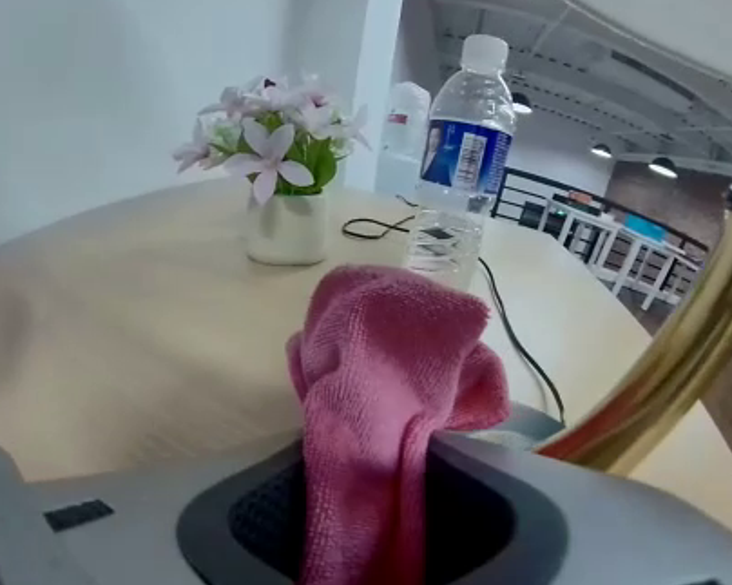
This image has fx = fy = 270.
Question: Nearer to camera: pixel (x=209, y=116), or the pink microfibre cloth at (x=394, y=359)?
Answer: pink microfibre cloth at (x=394, y=359)

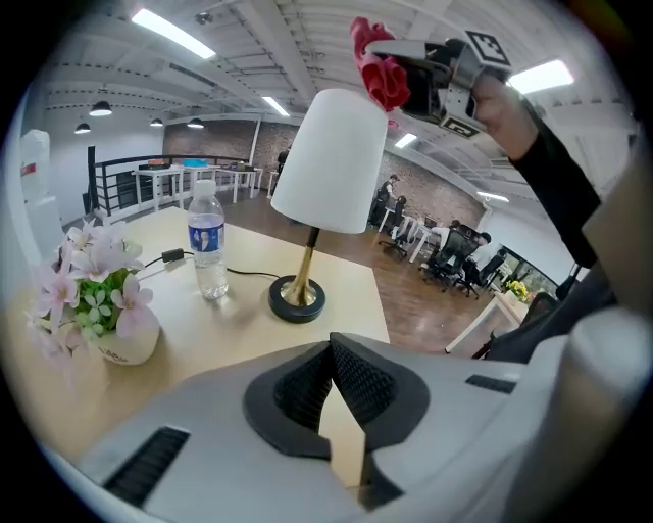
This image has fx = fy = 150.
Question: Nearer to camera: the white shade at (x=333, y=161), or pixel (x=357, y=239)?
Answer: white shade at (x=333, y=161)

